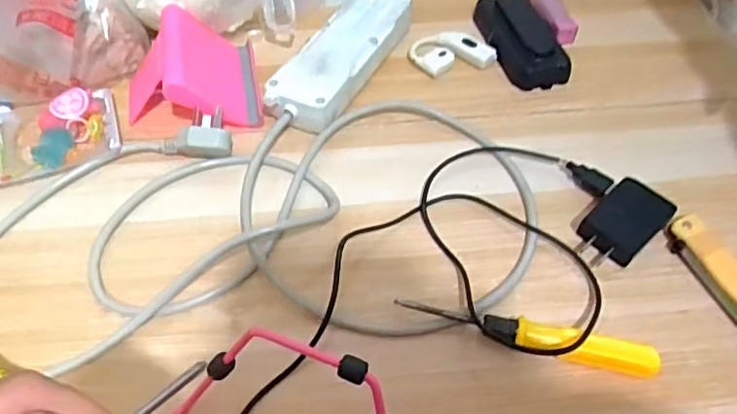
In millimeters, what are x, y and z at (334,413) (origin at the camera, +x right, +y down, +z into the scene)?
(-18, 112, 317)

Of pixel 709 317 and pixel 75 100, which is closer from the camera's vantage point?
pixel 709 317

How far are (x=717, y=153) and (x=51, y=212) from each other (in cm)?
49.1

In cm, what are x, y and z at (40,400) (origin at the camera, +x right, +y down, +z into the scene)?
(-9.9, 5.8, 17.5)

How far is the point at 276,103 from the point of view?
0.43 metres

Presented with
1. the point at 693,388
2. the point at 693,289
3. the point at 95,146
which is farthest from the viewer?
the point at 95,146

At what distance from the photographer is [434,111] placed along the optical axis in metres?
0.46

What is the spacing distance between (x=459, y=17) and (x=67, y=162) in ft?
1.17

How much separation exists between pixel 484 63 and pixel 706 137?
18.3 cm

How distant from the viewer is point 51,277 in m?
0.38

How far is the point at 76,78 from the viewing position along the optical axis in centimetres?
45.6

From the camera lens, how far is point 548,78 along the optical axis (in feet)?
1.56

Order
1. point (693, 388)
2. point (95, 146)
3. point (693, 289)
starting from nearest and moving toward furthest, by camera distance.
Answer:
point (693, 388) < point (693, 289) < point (95, 146)

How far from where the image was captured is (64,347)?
1.162ft

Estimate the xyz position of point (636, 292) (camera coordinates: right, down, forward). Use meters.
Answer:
(0.170, 0.054, 0.369)

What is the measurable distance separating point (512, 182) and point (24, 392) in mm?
332

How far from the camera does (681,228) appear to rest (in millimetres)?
389

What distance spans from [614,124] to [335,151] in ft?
0.73

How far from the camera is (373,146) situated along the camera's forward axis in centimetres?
45.3

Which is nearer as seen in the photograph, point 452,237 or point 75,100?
point 452,237

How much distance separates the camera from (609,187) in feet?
1.33

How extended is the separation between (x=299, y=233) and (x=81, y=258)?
5.63 inches
